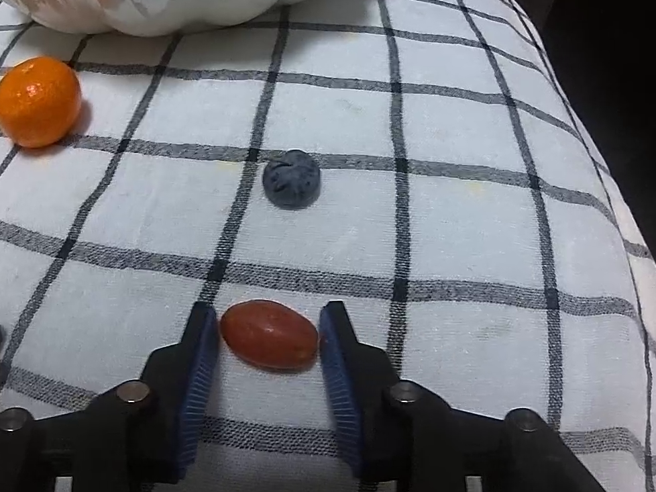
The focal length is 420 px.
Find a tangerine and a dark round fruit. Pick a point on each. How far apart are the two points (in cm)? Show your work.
Tangerine: pixel (36, 103), depth ≈ 15.5 cm
Dark round fruit: pixel (294, 175), depth ≈ 14.8 cm
Gap in the image plane ≈ 11.4 cm
Depth gap = 15.5 − 14.8 = 0.7 cm
Total distance = √(gap in the image plane² + depth gap²) = √(11.4² + 0.7²) = 11.4 cm
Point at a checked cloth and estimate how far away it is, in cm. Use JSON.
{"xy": [472, 229], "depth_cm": 14.5}
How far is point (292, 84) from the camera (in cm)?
19.7
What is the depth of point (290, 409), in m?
0.112
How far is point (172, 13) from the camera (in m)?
0.180
